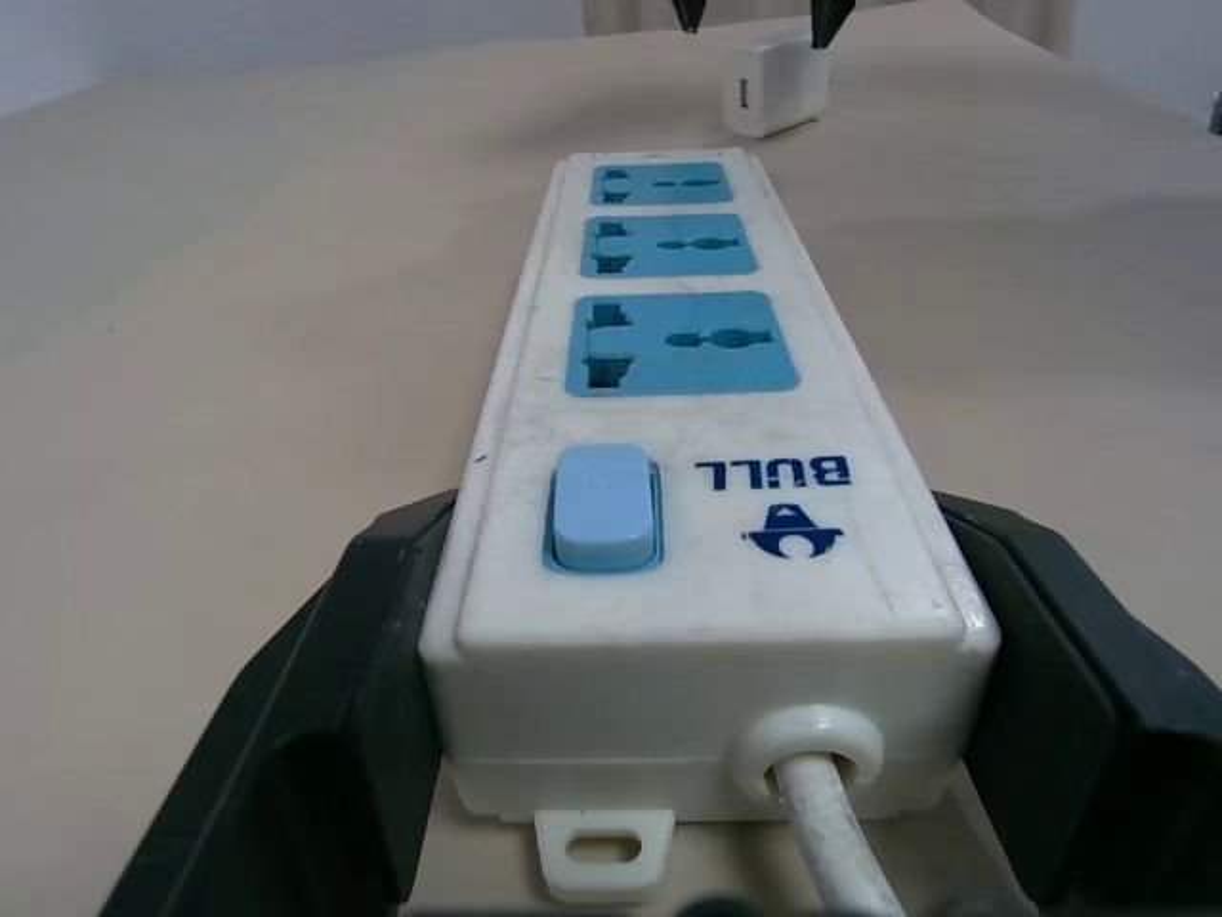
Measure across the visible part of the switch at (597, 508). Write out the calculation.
Physical span ≈ 1.1 cm
Opposite edges: (552, 511), (653, 506)
Span in the image = √((653 - 552)² + (511 - 506)²) = 101 px
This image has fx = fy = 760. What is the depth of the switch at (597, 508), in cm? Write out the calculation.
Distance from the camera = focal length · physical span / span in the image = 760 · 1.1 / 101 = 8.3 cm
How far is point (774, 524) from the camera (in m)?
0.081
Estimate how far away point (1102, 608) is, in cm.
6.6
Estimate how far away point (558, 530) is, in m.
0.077
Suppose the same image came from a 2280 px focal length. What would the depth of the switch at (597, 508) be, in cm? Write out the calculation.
Distance from the camera = focal length · physical span / span in the image = 2280 · 1.1 / 101 = 24.8 cm
